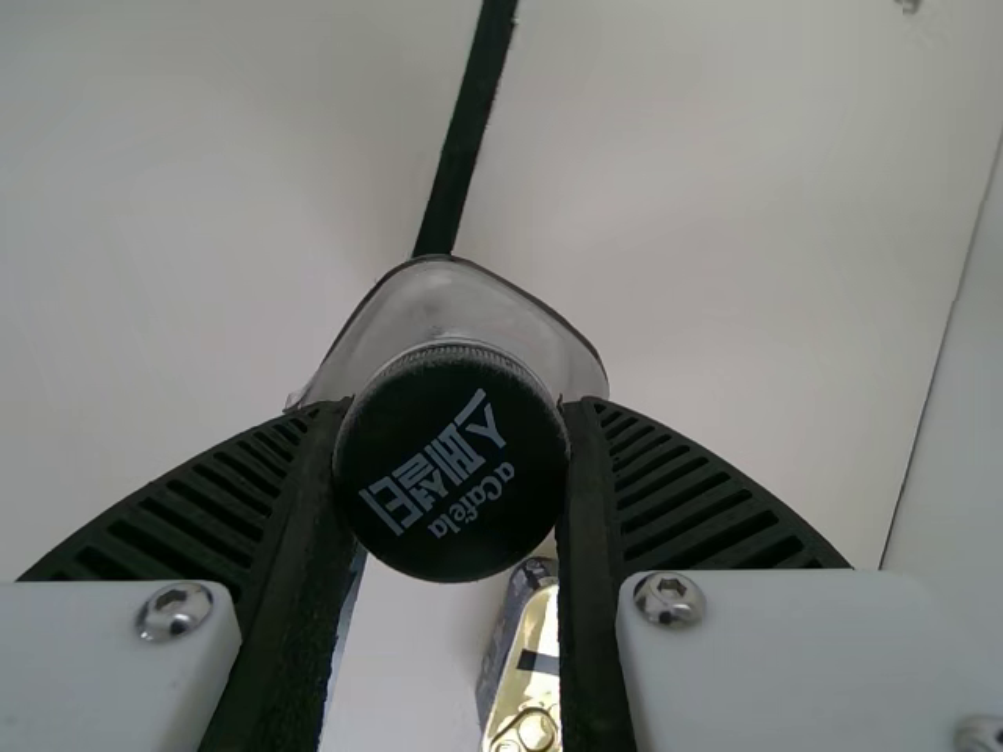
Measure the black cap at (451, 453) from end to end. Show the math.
True size ~ 3.9 cm
Edge pixels: (451, 345), (451, 580)
Size in the image = 580 - 345 = 235 px
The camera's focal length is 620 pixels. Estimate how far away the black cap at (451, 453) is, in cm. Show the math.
Distance = focal length * true size / size in the image = 620 * 3.9 / 235 = 10.3 cm
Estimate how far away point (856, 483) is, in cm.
36.7
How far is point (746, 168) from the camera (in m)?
0.34
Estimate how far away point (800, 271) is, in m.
0.35
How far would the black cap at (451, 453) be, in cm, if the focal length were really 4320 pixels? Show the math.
Distance = focal length * true size / size in the image = 4320 * 3.9 / 235 = 71.7 cm
